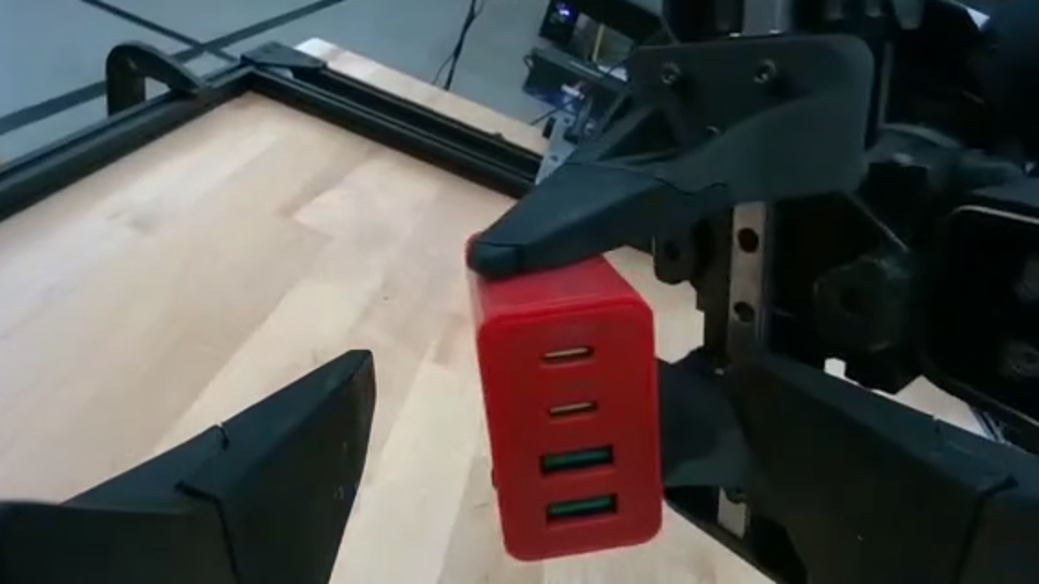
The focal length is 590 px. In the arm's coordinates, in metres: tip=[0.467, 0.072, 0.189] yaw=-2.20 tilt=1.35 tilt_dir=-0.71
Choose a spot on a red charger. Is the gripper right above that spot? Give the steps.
Red charger: at (562, 319)
Where the gripper would land: (551, 367)
Error right in the picture ≈ -0.007 m
Error up in the picture ≈ -0.010 m, after correcting for the viewing angle (in raw pixels, the point is above the landing spot)
Picture right, in the arm's axes = (cos(yaw), sin(yaw)) = (cos(-2.20), sin(-2.20)) = (-0.589, -0.808)
Picture up, in the arm's axes = (-sin(yaw), cos(yaw)) = (0.808, -0.589)
Move = error right × picture right + error up × picture up = -0.007 × (-0.589, -0.808) + (-0.010) × (0.808, -0.589) = (-0.004, 0.012) m
Target = tip + move = (0.467, 0.072) + (-0.004, 0.012) = (0.463, 0.084) m
Distance to move = √((-0.004)² + 0.012²) = 0.013 m
Lined up (within 0.02 m)? 0.013 < 0.02, so yes
